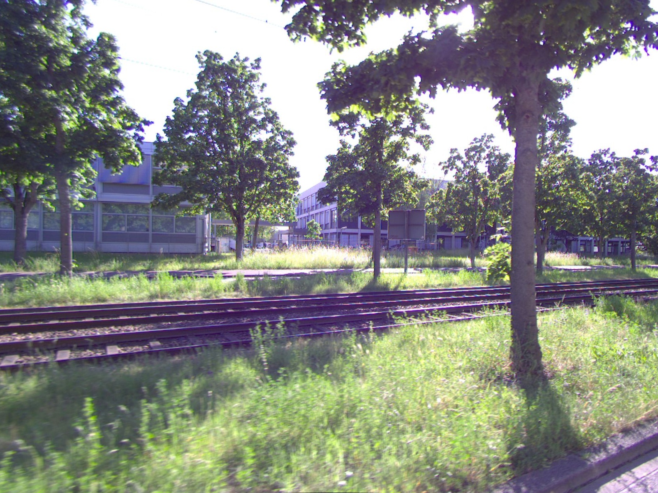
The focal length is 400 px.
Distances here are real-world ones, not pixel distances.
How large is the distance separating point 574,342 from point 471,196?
38.3 m

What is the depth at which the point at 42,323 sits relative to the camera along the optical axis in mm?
7997

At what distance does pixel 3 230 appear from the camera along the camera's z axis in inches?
1290

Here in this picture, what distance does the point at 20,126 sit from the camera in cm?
1087

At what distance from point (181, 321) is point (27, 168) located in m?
6.62

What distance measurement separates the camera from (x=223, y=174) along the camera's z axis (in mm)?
24080

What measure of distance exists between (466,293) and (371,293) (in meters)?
3.38

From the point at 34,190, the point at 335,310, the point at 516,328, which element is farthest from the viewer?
the point at 34,190

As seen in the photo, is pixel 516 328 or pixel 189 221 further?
pixel 189 221

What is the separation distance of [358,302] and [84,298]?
7.30m

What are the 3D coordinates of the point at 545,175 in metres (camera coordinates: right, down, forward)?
(12.70, -4.00, 23.58)

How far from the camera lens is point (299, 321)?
898 cm

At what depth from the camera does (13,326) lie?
770 centimetres

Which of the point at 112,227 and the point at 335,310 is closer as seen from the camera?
the point at 335,310

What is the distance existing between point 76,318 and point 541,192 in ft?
69.4

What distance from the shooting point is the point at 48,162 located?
38.2ft

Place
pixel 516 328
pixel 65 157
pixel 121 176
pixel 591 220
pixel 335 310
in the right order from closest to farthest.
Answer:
pixel 516 328 < pixel 335 310 < pixel 65 157 < pixel 121 176 < pixel 591 220

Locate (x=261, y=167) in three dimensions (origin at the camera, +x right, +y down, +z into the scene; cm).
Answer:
(-408, -456, 2451)

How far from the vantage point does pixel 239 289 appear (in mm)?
13248

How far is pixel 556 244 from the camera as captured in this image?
64337mm

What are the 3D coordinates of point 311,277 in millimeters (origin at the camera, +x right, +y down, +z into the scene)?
(-704, 1163, 16014)

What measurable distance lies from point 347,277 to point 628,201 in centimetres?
2355

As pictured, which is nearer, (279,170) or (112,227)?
(279,170)
